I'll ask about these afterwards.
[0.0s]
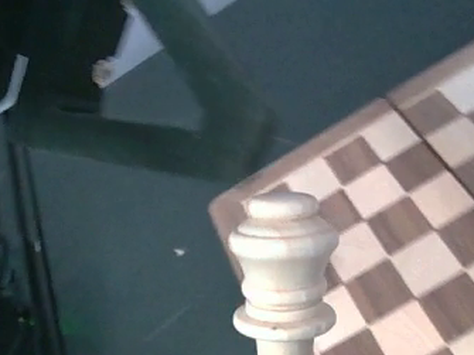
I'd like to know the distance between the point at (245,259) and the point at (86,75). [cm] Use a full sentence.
The distance from the point at (245,259) to the point at (86,75) is 8.6 centimeters.
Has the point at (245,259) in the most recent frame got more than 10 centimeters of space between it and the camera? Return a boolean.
false
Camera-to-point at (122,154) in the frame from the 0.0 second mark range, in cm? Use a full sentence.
The point at (122,154) in the frame from the 0.0 second mark appears at a camera distance of 12.6 centimeters.
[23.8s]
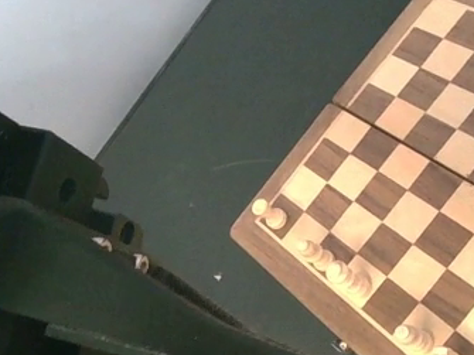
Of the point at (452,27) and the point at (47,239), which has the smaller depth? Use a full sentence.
Between the point at (452,27) and the point at (47,239), the lens is nearest to the point at (47,239).
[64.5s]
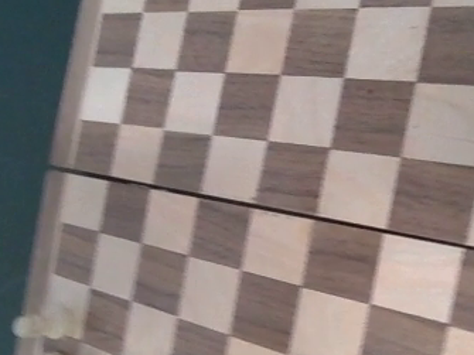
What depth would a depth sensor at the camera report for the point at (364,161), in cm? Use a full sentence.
In this image, the depth of the point at (364,161) is roughly 22.1 centimeters.
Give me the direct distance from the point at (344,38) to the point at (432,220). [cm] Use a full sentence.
Between the point at (344,38) and the point at (432,220), the distance is 8.5 centimeters.
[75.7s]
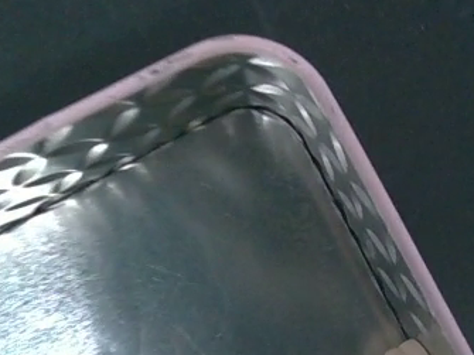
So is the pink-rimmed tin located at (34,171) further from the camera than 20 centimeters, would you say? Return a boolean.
false
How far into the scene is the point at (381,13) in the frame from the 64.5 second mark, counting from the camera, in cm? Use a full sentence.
The point at (381,13) in the frame from the 64.5 second mark is at a depth of 22.8 centimeters.
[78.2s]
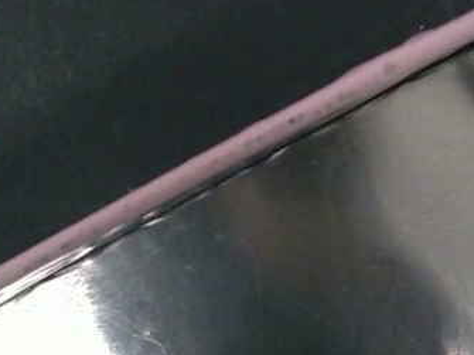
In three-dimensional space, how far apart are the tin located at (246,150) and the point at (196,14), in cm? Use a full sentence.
As the crow flies, the tin located at (246,150) to the point at (196,14) is 2.4 centimeters.
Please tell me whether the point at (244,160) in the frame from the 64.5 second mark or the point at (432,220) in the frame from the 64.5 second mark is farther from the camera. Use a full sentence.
Of the two, the point at (244,160) in the frame from the 64.5 second mark and the point at (432,220) in the frame from the 64.5 second mark, the farther is the point at (244,160) in the frame from the 64.5 second mark.
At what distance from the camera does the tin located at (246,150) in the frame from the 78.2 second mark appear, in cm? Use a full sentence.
Seen from the camera, the tin located at (246,150) in the frame from the 78.2 second mark lies at a depth of 9.5 centimeters.
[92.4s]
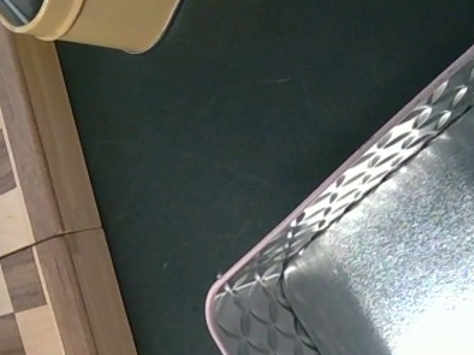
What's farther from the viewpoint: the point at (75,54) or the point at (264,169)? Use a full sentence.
From the camera's viewpoint, the farther of the point at (75,54) and the point at (264,169) is the point at (75,54).
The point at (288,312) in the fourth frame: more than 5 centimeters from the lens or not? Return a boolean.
true
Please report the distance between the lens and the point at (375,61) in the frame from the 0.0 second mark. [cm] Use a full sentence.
From where the picture was taken, the point at (375,61) in the frame from the 0.0 second mark is about 44.2 centimeters away.
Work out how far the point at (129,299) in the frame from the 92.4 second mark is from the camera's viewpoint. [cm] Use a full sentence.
The z-distance from the camera to the point at (129,299) in the frame from the 92.4 second mark is 26.9 centimeters.
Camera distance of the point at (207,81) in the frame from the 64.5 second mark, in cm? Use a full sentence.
The point at (207,81) in the frame from the 64.5 second mark lies at roughly 27.2 centimeters from the camera.
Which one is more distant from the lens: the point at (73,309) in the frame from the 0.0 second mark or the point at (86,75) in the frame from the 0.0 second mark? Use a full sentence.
Of the point at (73,309) in the frame from the 0.0 second mark and the point at (86,75) in the frame from the 0.0 second mark, the more remote from the camera is the point at (73,309) in the frame from the 0.0 second mark.
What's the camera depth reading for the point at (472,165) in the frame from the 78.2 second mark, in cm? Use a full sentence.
The distance between the lens and the point at (472,165) in the frame from the 78.2 second mark is 9.0 centimeters.
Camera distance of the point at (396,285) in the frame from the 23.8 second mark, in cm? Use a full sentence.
Along the camera's viewing axis, the point at (396,285) in the frame from the 23.8 second mark is 37.9 centimeters out.
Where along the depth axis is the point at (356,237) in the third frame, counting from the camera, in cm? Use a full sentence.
The depth of the point at (356,237) in the third frame is 21.7 centimeters.
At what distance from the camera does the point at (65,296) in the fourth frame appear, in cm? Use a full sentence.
Along the camera's viewing axis, the point at (65,296) in the fourth frame is 12.2 centimeters out.
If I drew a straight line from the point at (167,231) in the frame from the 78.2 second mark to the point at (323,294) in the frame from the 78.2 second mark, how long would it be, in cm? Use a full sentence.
The Euclidean distance from the point at (167,231) in the frame from the 78.2 second mark to the point at (323,294) in the frame from the 78.2 second mark measures 2.9 centimeters.
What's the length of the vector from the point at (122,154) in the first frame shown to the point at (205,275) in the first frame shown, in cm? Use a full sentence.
The vector from the point at (122,154) in the first frame shown to the point at (205,275) in the first frame shown has a length of 27.2 centimeters.
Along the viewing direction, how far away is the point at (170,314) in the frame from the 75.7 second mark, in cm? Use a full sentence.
The depth at the point at (170,314) in the frame from the 75.7 second mark is 12.0 centimeters.
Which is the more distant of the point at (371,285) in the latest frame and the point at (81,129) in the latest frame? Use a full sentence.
Measured from the camera, the farther of the point at (371,285) in the latest frame and the point at (81,129) in the latest frame is the point at (81,129) in the latest frame.
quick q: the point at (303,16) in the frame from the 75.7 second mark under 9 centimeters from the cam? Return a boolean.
false
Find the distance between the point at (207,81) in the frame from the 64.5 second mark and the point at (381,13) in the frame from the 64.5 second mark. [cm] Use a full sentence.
Measured in 3D, the distance from the point at (207,81) in the frame from the 64.5 second mark to the point at (381,13) in the frame from the 64.5 second mark is 8.7 centimeters.
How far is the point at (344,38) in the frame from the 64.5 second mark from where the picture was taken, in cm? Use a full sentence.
The z-distance from the camera to the point at (344,38) in the frame from the 64.5 second mark is 23.5 centimeters.
